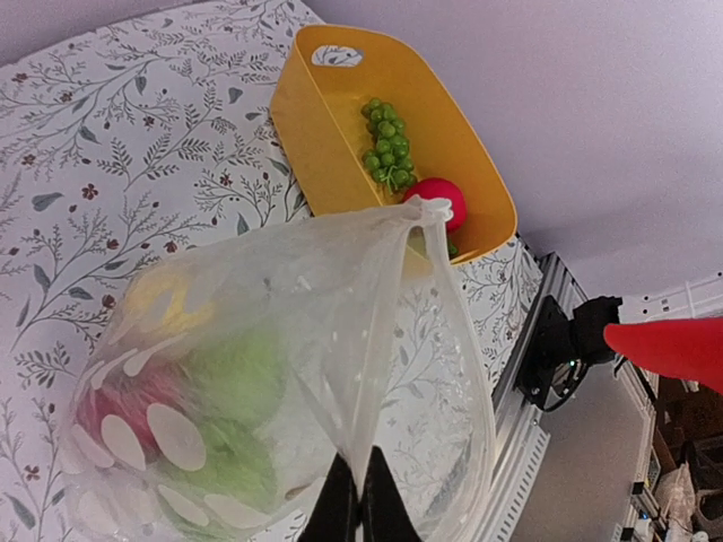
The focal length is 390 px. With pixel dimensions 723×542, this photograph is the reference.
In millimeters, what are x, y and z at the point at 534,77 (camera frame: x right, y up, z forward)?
(276, 295, 509)

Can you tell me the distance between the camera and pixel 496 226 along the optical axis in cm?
43.8

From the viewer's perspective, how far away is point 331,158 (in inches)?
13.76

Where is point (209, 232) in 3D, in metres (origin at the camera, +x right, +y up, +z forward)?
(-0.143, 0.033, 0.352)

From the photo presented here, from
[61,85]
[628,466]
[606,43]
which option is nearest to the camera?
[61,85]

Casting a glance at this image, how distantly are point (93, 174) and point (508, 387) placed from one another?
559 millimetres

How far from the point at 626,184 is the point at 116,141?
73.4cm

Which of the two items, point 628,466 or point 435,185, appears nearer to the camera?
point 435,185

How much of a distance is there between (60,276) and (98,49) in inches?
11.63

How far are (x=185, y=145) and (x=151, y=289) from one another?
17.3 cm

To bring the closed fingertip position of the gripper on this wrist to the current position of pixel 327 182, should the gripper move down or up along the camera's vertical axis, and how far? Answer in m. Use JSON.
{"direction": "up", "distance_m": 0.134}

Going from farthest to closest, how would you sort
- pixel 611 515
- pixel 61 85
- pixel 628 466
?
pixel 628 466 → pixel 611 515 → pixel 61 85

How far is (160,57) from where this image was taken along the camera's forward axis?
1.284 feet

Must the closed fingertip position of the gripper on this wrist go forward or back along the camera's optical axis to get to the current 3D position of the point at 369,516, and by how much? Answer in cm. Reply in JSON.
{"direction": "back", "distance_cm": 2.9}

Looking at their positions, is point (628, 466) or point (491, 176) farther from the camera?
point (628, 466)

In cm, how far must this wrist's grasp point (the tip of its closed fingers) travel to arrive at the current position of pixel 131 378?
23.8

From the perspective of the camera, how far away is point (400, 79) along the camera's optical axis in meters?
0.488

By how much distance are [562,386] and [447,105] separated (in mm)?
463

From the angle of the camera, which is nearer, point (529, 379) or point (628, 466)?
point (529, 379)

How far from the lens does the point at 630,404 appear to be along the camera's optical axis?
680 millimetres

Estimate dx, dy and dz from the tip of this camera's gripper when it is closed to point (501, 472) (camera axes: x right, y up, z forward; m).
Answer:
(0.183, -0.213, 0.329)

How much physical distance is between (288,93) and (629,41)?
1.598ft

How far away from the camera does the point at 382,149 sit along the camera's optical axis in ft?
1.548

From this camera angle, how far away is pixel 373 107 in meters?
0.506

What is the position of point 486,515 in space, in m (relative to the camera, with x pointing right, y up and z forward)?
(0.158, -0.306, 0.387)

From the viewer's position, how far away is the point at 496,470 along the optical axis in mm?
422

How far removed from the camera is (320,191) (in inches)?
15.18
